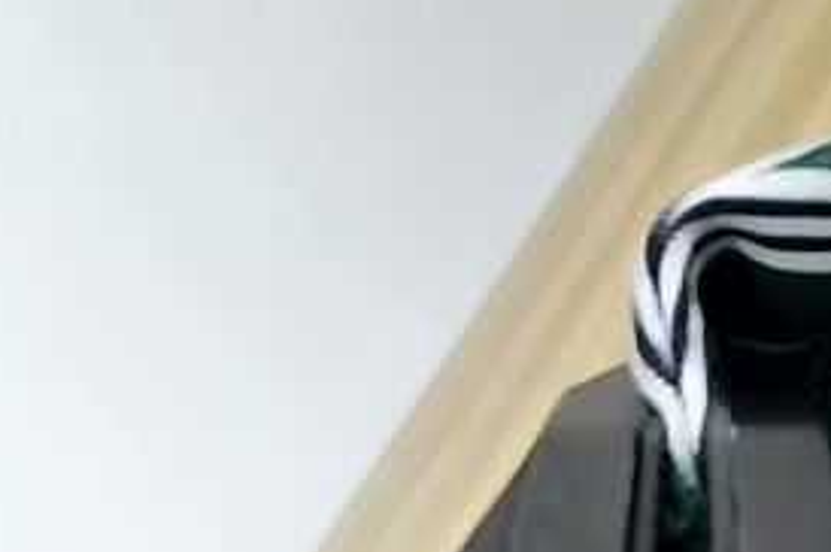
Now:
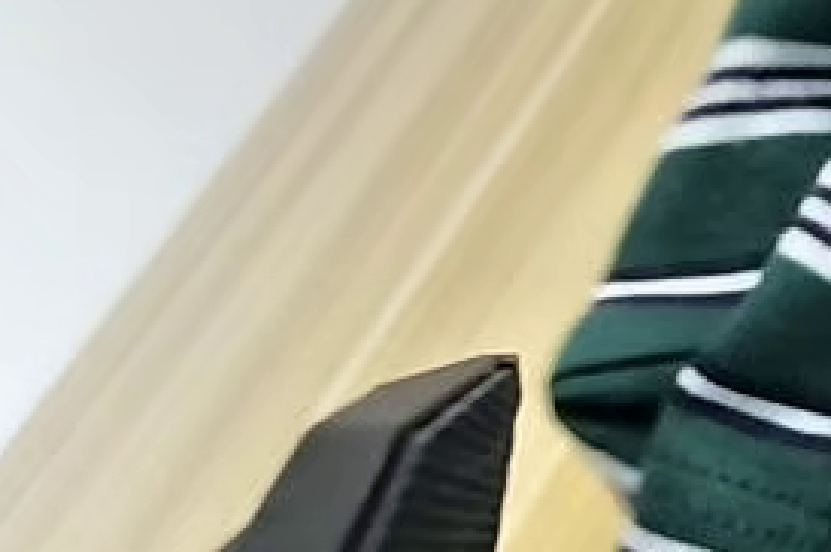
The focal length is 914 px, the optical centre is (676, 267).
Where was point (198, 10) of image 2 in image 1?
[481, 172]
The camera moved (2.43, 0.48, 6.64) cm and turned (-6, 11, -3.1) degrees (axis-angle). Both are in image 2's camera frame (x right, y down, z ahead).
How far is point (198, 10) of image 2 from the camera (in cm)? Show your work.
Match in image 1: (481, 172)
Lens distortion: small
With the camera's turn undone = (481, 172) rotated by (6, -11, 3.1) degrees = (290, 48)
Parallax in x = 290 - 198 = 92 px
Pixels from centre = 290 - 676 = -386 px
Depth = (focal length · move right - pixels from centre · move ahead) / parallax = (914 · 2.43 - (-386) · 6.64) / 92 = (2221.02 - (-2563.04)) / 92 = 4784.06 / 92 = 52.0 cm
